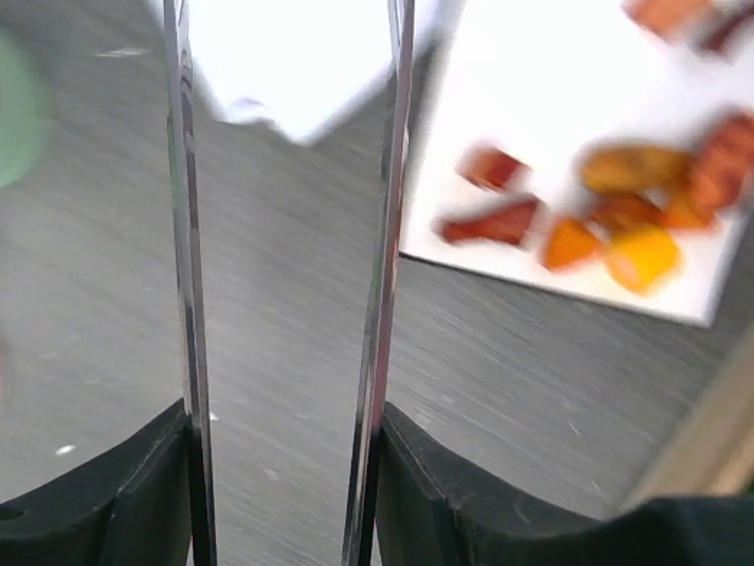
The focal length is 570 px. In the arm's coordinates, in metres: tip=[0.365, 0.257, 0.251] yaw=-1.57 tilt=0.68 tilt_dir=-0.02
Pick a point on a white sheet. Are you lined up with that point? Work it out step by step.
White sheet: pixel (531, 107)
Spot straight below the gripper: (284, 302)
Error right in the image: about 0.150 m
Error up in the image: about 0.121 m
Image right, in the arm's axes = (cos(yaw), sin(yaw)) = (cos(-1.57), sin(-1.57)) = (0.001, -1.000)
Image up, in the arm's axes = (-sin(yaw), cos(yaw)) = (1.000, 0.001)
Move = error right * image right + error up * image up = 0.150 * (0.001, -1.000) + 0.121 * (1.000, 0.001) = (0.121, -0.150) m
New position = tip + move = (0.365, 0.257) + (0.121, -0.150) = (0.486, 0.107) m
Distance to move = sqrt(0.121^2 + (-0.150)^2) = 0.193 m
Lined up (within 0.02 m)? 0.193 >= 0.02, so no
